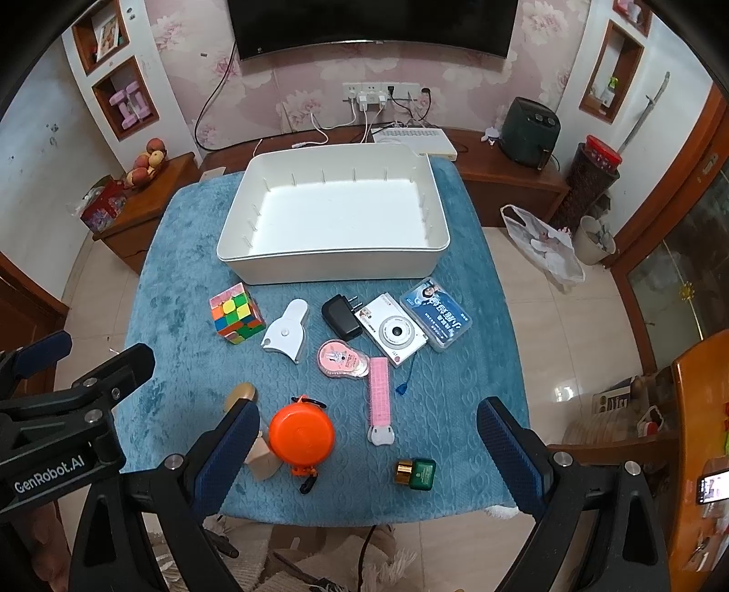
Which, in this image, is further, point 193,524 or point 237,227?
point 237,227

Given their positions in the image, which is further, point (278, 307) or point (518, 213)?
point (518, 213)

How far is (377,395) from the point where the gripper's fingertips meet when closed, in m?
0.20

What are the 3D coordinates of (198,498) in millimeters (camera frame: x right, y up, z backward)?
(-50, -52, -59)

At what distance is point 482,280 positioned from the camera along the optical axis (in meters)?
0.41

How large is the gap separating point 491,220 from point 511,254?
0.638ft

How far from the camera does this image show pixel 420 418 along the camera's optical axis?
1.096 feet

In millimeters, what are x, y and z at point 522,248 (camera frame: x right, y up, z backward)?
(772, 366, -1226)

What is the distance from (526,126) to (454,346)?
1.12 meters

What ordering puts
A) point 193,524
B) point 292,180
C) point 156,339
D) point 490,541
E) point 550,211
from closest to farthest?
point 193,524, point 156,339, point 292,180, point 490,541, point 550,211

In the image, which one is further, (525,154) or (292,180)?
(525,154)

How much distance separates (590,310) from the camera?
1131 millimetres

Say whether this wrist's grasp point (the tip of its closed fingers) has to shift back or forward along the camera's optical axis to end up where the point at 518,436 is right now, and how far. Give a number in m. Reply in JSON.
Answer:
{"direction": "back", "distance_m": 0.048}

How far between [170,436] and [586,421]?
1377mm

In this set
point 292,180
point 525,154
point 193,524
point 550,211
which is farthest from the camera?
point 550,211

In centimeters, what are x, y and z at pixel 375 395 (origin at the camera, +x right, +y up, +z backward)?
(0.8, -8.5, -31.8)

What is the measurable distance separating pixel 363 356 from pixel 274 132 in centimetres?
126.0

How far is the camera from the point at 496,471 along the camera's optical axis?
30.0 centimetres

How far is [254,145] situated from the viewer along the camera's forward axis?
105.6 centimetres

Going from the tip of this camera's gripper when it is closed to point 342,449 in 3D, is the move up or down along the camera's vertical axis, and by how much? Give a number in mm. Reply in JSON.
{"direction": "down", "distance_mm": 120}

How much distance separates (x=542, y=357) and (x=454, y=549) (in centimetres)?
87.1

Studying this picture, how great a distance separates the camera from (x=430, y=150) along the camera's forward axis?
93.8 centimetres

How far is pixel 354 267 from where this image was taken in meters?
0.37

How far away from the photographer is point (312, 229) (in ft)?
1.47

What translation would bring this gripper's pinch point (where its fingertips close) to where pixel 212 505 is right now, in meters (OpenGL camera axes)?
(-0.051, -0.022, 0.064)

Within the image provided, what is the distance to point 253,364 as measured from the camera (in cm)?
36.2

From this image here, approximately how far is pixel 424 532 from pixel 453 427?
2.576 ft
